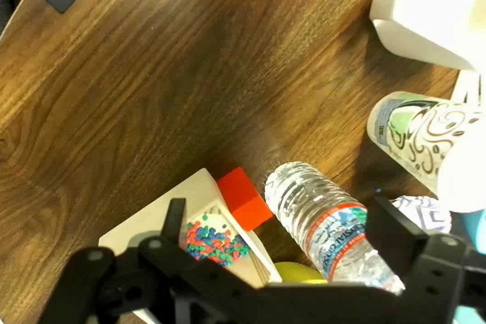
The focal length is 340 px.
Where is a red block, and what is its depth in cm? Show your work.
Pixel: (244, 199)
Edges: (229, 209), (257, 190)
Size in the image = sqrt((257 - 229)^2 + (209 - 190)^2) = 34 px
True size ≈ 3.0 cm
Depth = focal length * true size / size in the image = 340 * 3.0 / 34 = 30.0 cm
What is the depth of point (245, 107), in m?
0.318
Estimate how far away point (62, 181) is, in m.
0.312
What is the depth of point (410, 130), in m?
0.294
